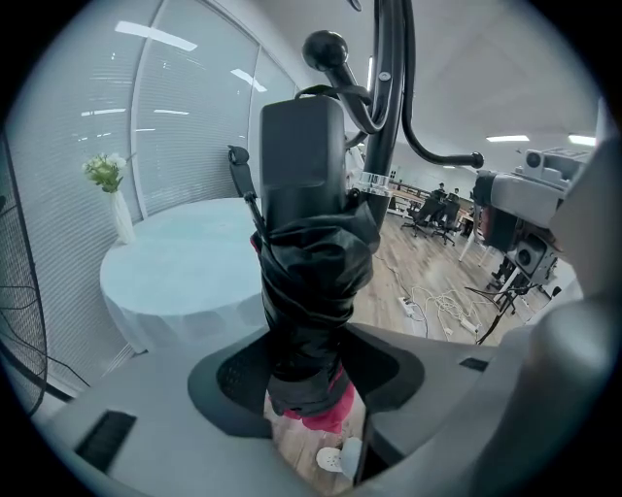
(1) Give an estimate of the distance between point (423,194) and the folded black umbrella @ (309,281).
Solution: 502.6 centimeters
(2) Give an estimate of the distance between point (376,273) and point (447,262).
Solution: 176.3 centimeters
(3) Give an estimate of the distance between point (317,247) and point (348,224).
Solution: 1.8 centimeters
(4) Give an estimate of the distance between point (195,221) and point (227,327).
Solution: 58.1 centimeters
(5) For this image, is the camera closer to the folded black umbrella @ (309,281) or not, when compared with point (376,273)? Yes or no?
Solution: yes
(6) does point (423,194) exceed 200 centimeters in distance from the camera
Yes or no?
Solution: yes
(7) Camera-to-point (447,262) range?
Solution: 210.6 centimeters
